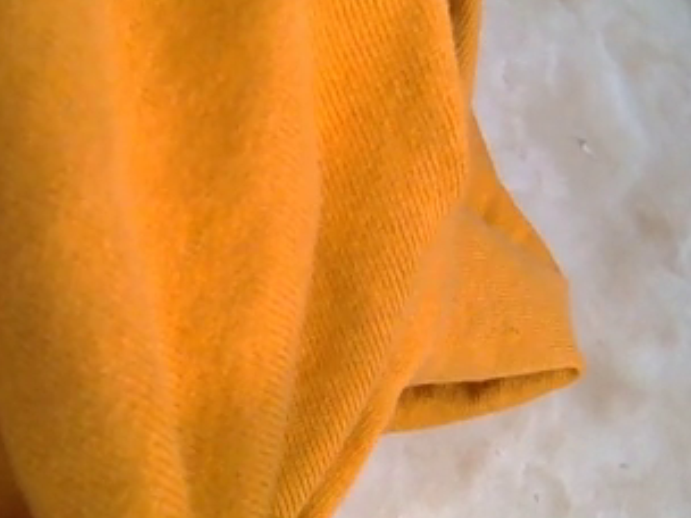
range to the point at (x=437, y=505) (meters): 0.211
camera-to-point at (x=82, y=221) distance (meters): 0.066
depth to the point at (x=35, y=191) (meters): 0.065
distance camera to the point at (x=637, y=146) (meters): 0.317
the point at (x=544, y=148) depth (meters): 0.280
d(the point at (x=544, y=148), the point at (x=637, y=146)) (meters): 0.053
